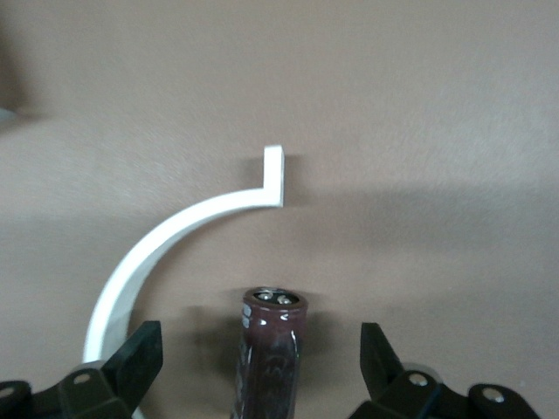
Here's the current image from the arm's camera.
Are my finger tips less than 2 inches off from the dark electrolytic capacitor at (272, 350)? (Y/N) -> Y
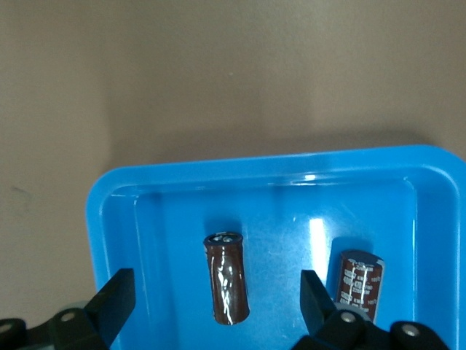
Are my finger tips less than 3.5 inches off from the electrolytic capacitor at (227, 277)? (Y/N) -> Y
